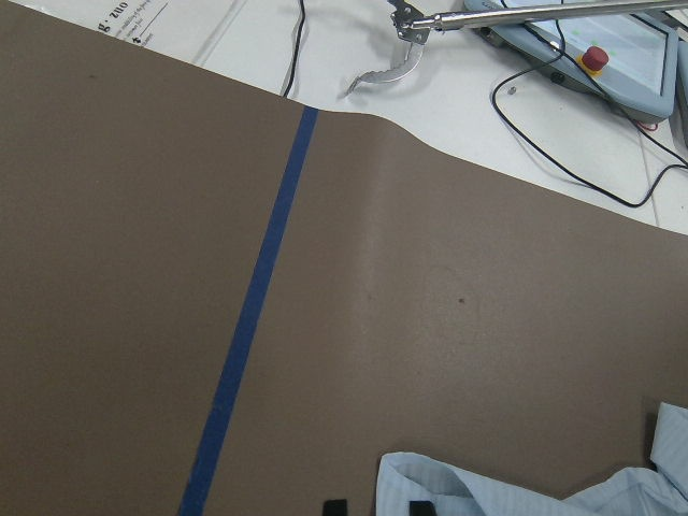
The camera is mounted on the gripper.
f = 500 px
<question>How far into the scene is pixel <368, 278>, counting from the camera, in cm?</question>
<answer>29.6</answer>
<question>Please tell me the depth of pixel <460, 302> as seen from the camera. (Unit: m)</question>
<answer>0.307</answer>
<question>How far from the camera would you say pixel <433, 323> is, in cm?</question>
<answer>29.4</answer>
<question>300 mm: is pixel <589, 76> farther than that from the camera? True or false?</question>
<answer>True</answer>
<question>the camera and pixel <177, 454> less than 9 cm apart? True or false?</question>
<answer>False</answer>
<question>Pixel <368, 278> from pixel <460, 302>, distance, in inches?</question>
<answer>2.4</answer>
